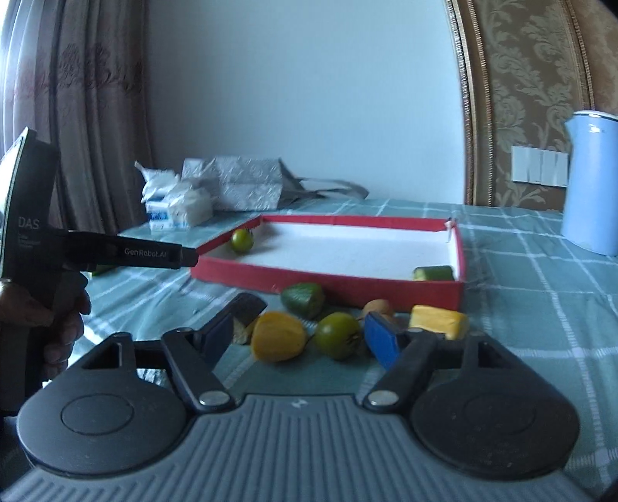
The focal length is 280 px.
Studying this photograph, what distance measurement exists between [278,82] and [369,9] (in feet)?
1.255

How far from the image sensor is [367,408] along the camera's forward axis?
55 mm

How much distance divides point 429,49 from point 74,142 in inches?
45.63

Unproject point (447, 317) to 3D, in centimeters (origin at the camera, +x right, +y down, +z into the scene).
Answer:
(11.2, 5.4, 19.1)

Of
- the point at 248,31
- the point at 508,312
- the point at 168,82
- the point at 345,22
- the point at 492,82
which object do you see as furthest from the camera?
the point at 168,82

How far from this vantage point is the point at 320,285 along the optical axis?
268mm

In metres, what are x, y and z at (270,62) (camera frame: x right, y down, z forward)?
(-0.090, -0.607, 0.814)

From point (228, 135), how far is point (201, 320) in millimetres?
871

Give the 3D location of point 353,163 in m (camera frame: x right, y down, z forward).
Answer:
(0.164, -0.244, 0.815)

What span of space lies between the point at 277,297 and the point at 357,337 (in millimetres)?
123

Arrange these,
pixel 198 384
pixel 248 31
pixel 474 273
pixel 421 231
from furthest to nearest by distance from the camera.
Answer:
pixel 248 31
pixel 421 231
pixel 474 273
pixel 198 384

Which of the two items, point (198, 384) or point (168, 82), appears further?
point (168, 82)

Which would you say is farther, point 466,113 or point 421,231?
point 466,113

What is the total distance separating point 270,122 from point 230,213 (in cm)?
39.8

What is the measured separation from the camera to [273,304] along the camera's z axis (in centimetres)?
28.9

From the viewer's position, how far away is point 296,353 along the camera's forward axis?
207 mm

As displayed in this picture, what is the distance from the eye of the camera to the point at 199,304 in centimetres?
30.0

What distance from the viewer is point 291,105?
2.749 ft

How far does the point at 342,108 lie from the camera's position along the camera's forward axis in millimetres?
773

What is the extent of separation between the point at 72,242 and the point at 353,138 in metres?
0.781

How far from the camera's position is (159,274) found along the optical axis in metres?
0.379

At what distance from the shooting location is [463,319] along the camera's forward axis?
18.5 cm
